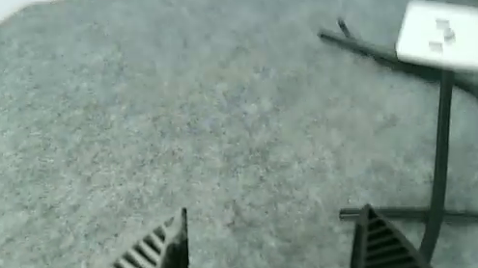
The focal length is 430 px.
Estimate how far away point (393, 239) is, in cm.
10.6
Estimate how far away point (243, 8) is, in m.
0.327
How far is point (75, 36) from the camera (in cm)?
36.4
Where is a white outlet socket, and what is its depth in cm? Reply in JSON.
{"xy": [449, 37], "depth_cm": 22.9}
